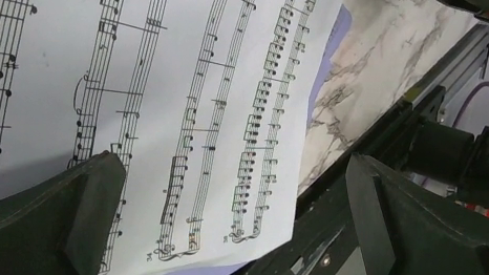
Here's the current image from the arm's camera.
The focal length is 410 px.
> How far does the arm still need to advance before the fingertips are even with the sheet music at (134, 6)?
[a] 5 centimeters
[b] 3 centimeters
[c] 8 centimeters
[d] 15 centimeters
[a] 5 centimeters
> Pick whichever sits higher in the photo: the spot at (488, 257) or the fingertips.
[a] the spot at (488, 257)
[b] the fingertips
[b] the fingertips
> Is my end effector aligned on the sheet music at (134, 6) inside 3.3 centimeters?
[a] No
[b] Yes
[a] No
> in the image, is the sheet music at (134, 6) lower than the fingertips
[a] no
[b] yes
[a] no
